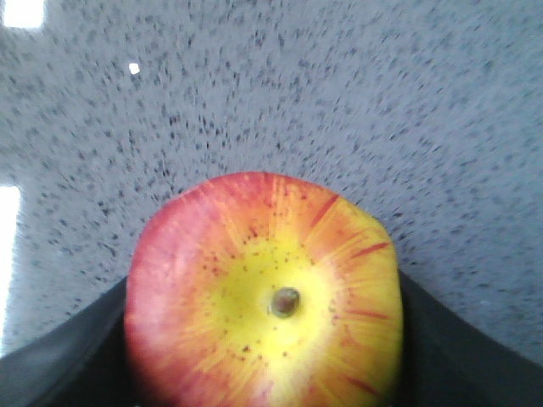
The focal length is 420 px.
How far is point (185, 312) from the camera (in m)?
0.090
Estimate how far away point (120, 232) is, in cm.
16.6
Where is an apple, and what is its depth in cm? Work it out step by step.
Pixel: (265, 303)
Opposite edges: (127, 289), (399, 289)
Size in the image = 399 - 127 = 272 px
Physical size ~ 6.2 cm
Distance from the camera = focal length * physical size / size in the image = 420 * 6.2 / 272 = 9.6 cm
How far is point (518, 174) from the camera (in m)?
0.188
